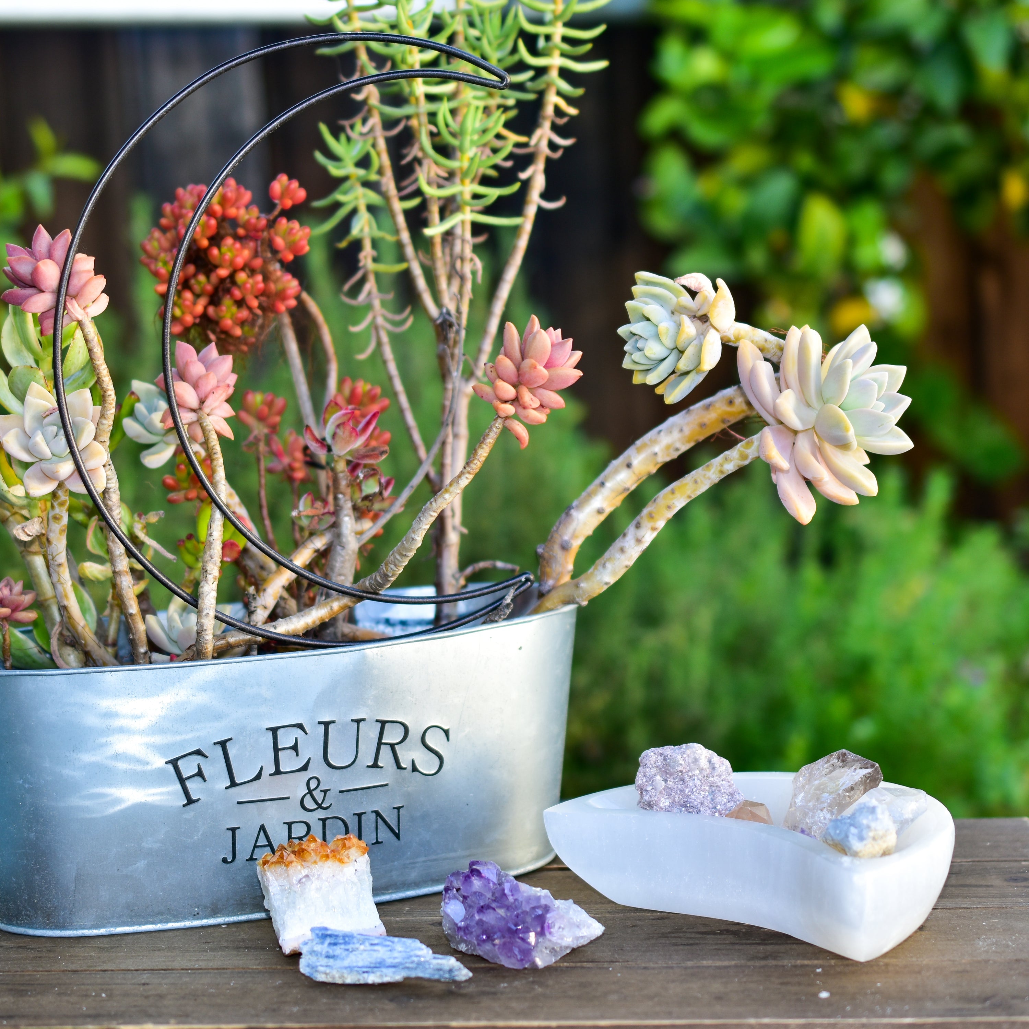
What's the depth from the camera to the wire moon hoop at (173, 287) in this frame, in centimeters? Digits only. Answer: 50.8
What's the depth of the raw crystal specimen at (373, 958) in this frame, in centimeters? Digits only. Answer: 50.2
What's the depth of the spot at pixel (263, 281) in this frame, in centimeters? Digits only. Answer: 58.2
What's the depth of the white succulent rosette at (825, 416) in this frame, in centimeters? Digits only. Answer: 51.0
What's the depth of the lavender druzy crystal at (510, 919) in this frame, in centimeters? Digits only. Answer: 51.5
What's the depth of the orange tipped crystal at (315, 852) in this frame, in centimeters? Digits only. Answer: 52.8
